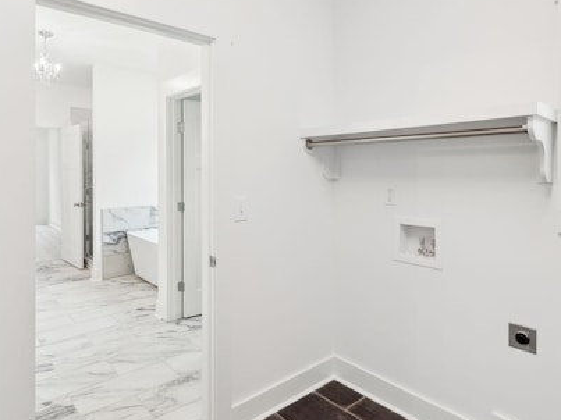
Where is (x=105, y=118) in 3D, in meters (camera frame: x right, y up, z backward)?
(-2.21, 1.17, -4.92)

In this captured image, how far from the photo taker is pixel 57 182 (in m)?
7.50

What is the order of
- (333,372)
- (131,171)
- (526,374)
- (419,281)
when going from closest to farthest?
(526,374) → (419,281) → (333,372) → (131,171)

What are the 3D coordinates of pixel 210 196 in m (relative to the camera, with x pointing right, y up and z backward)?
(-0.35, 0.07, -1.95)

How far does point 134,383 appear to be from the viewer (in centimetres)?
264

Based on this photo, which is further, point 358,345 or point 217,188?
point 358,345

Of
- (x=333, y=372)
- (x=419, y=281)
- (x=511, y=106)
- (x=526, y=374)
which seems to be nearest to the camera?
(x=511, y=106)

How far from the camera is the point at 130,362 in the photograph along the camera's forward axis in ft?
9.59

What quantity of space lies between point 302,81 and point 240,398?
183cm

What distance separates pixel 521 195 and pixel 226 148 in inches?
55.3

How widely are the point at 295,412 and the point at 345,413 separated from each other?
0.93ft

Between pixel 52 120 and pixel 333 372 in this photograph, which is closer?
pixel 333 372

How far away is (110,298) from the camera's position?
435cm

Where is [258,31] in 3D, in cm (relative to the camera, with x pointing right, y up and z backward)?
(-12, 98, -204)

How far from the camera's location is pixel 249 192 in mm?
2085

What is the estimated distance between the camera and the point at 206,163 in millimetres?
1947

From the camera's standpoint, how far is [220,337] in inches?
79.7

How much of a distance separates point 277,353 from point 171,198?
1.84m

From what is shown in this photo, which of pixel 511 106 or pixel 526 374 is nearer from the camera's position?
pixel 511 106

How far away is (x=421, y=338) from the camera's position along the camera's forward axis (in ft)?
6.91

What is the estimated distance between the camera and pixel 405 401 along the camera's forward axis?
218cm

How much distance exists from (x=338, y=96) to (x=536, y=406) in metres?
1.92

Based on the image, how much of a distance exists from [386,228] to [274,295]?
750 mm
